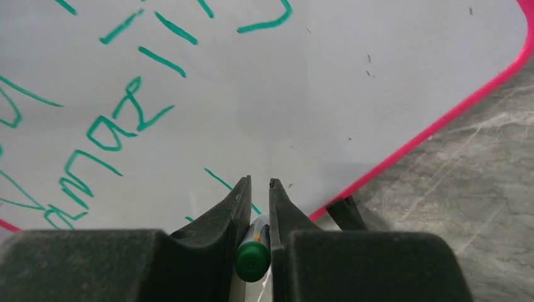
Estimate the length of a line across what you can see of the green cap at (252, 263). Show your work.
Real span ≈ 1.1 cm
Edge pixels: (252, 241), (252, 281)
Span in pixels = 281 - 241 = 40 px
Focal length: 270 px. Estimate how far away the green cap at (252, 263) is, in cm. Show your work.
Distance from the camera = focal length × real span / span in pixels = 270 × 1.1 / 40 = 7.4 cm
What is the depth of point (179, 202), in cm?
19.8
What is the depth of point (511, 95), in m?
0.16
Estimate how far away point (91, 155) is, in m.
0.18
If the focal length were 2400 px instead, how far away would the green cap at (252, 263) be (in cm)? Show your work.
Distance from the camera = focal length × real span / span in pixels = 2400 × 1.1 / 40 = 66.0 cm
